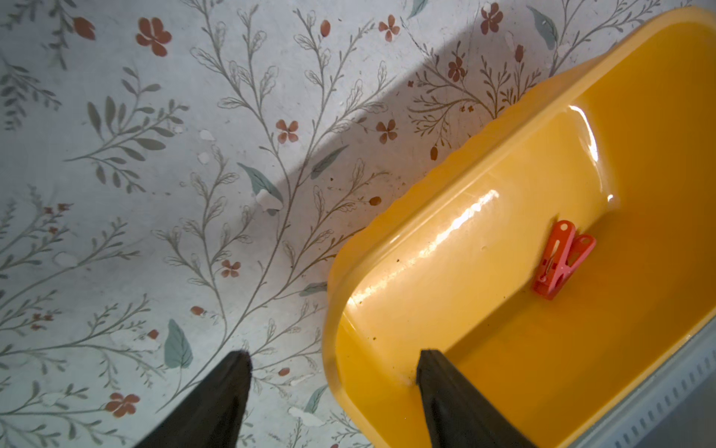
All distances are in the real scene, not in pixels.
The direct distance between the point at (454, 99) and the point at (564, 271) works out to 0.150m.
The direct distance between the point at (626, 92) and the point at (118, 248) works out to 0.328m.
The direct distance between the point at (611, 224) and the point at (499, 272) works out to 0.101m.
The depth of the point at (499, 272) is 0.192m.
